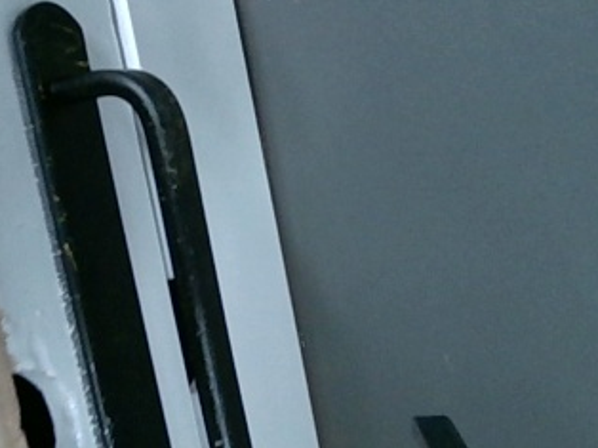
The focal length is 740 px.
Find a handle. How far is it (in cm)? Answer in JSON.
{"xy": [59, 84], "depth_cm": 19.4}
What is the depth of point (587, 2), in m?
0.295
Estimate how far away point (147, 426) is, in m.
0.214
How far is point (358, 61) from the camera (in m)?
0.329
